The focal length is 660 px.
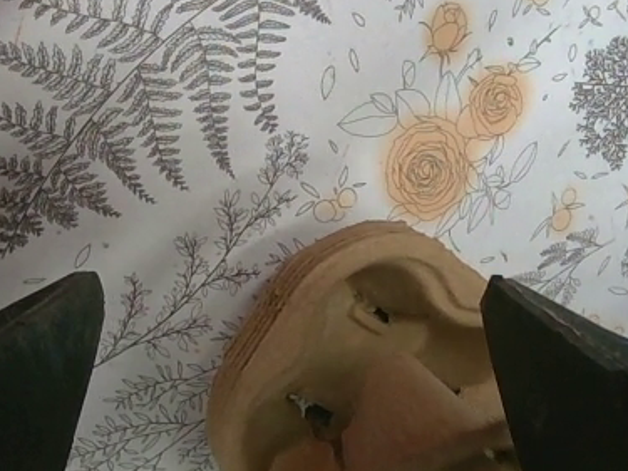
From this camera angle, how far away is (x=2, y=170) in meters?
0.212

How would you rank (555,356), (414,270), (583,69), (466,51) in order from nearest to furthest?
(555,356) → (414,270) → (466,51) → (583,69)

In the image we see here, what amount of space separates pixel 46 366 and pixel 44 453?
0.016 metres

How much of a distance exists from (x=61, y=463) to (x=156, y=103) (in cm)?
13.3

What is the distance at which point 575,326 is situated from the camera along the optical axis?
0.377 ft

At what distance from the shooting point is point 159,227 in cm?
23.6

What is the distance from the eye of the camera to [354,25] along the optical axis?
0.245 meters

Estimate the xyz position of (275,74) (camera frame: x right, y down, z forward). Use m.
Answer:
(-0.014, -0.059, 0.238)

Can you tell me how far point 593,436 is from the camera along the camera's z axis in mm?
99

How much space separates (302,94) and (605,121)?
15.0cm

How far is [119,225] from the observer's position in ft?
0.755

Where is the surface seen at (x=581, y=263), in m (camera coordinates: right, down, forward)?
(0.128, 0.013, 0.316)

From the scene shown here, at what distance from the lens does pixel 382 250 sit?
207mm

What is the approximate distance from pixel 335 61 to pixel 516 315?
14.3cm

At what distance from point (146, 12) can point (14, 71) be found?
4.7 cm

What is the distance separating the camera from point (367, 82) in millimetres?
253

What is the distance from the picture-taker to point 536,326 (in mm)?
121

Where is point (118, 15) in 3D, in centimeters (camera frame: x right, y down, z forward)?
(-6.5, -7.3, 21.4)

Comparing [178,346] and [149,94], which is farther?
[178,346]

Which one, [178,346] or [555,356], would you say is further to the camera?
[178,346]

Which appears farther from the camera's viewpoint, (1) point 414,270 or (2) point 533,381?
(1) point 414,270

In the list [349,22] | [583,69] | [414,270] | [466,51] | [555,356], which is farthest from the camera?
[583,69]

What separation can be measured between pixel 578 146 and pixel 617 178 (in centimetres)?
3.0
